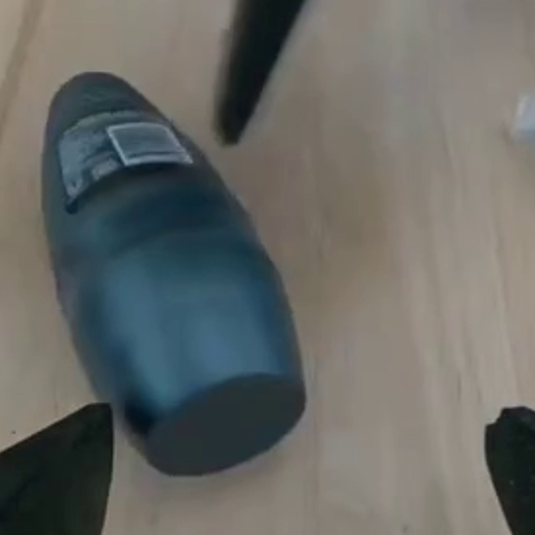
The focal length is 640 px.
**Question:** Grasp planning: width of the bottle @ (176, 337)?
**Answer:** about 1.6 inches

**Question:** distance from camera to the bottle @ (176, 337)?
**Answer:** about 4.2 inches

